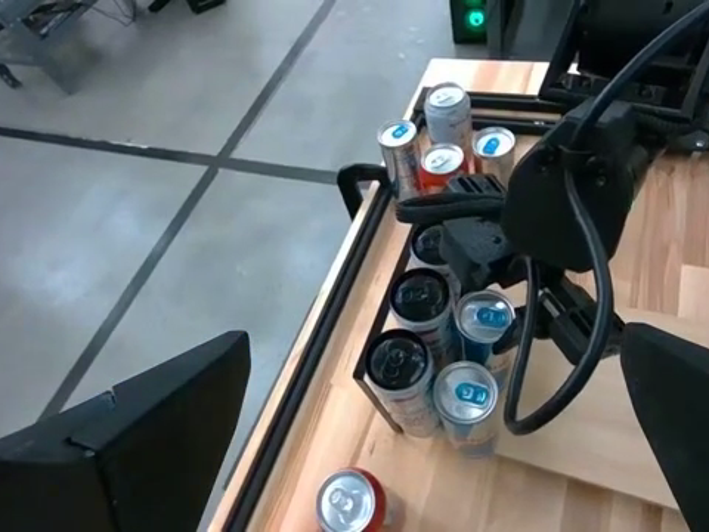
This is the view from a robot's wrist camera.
Which is the closer of the two, the point at 179,296 or the point at 108,197?
Answer: The point at 179,296 is nearer the lens.
Of the two, the point at 358,284 and the point at 322,120, which is closest to the camera?
Answer: The point at 358,284 is closer to the camera.
Distance between the point at 334,300 and the point at 631,424 please
Give it in m.
Answer: It comes to 0.39 m.
What's the depth to the point at 631,424? Give it in m.
Answer: About 0.46 m.
